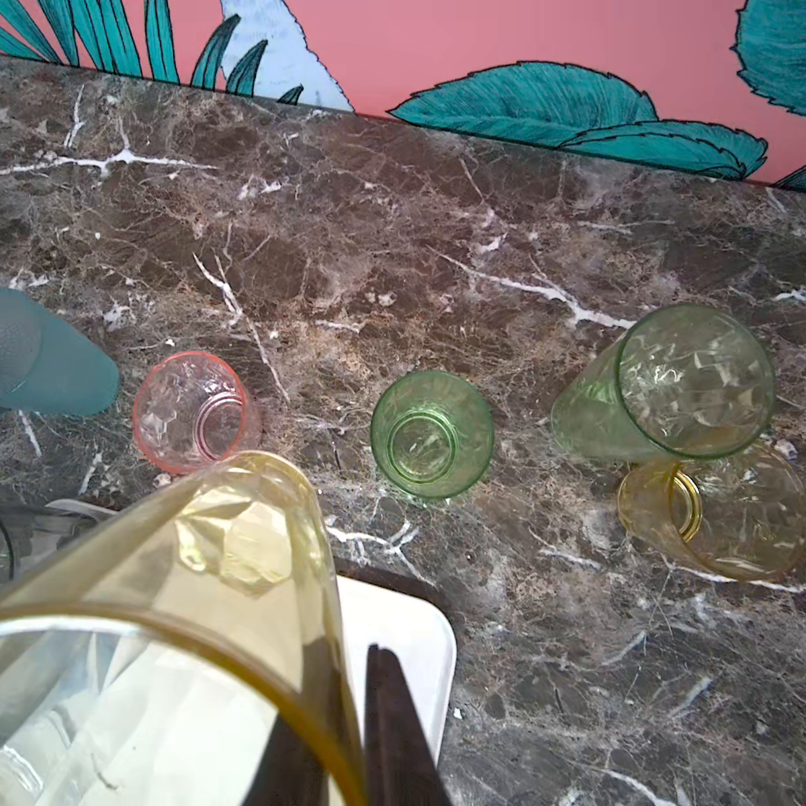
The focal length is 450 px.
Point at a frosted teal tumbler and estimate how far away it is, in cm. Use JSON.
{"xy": [17, 359], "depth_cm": 32.1}
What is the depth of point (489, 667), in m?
0.36
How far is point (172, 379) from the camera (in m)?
0.35
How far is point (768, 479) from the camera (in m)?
0.29
